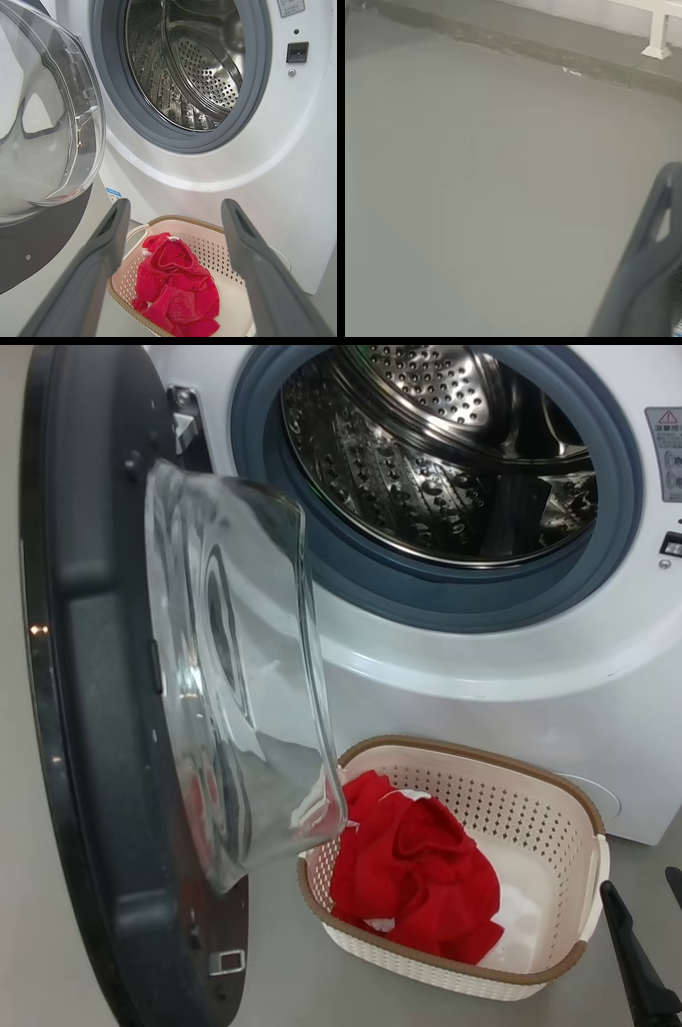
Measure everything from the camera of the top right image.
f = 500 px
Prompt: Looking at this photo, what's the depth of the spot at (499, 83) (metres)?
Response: It's roughly 1.31 meters from the lens.

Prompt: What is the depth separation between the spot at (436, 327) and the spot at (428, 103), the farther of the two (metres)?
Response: By about 0.46 meters.

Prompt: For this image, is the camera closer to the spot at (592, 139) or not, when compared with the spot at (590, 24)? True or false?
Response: True.

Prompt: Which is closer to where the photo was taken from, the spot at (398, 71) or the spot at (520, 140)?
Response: Pretty sure it's the spot at (520, 140).

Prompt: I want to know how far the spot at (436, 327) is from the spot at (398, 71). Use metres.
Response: Straight line: 0.76 meters.

